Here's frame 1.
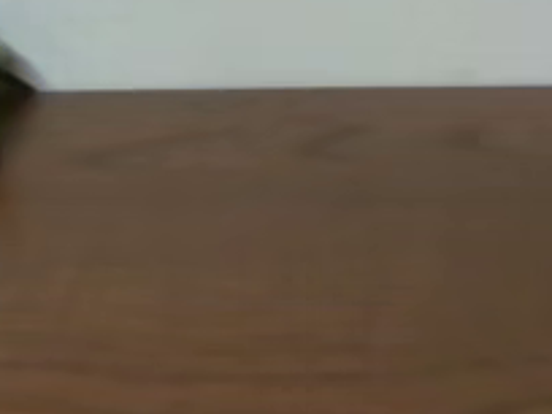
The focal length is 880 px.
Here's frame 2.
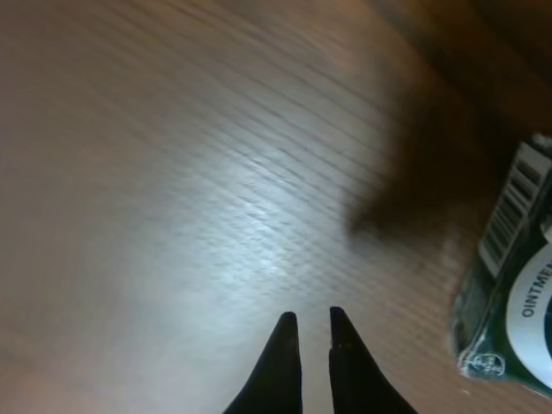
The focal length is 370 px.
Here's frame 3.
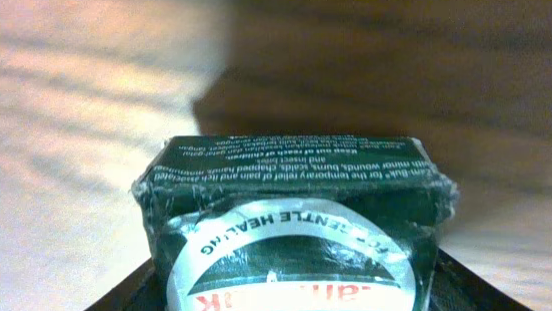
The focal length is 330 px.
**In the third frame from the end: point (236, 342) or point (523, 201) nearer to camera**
point (236, 342)

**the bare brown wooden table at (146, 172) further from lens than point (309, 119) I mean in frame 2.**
Yes

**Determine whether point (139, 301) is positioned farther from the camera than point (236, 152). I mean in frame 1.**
No

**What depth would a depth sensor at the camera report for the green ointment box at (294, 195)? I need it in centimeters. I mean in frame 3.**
5.9

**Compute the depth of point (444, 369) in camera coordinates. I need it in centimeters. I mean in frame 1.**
36.7

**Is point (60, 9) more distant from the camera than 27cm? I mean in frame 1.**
Yes

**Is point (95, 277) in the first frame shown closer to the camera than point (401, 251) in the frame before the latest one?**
No

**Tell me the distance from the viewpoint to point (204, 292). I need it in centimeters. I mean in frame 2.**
14.2

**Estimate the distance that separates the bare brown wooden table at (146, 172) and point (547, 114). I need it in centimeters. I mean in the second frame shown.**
11.9

